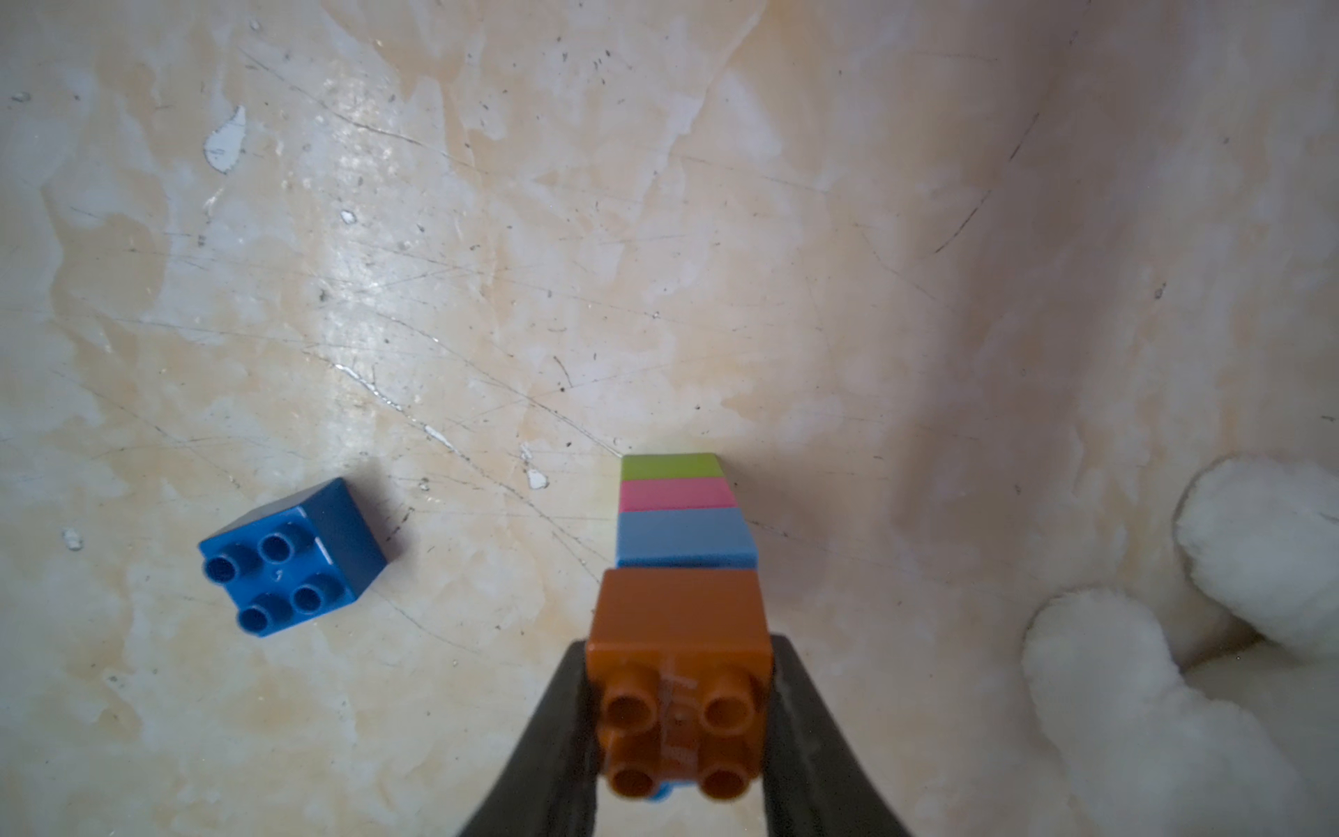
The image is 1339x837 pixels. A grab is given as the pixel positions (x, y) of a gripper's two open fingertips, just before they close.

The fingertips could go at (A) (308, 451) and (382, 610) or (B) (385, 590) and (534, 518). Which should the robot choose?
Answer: A

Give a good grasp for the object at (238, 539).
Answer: [[276, 451], [350, 630]]

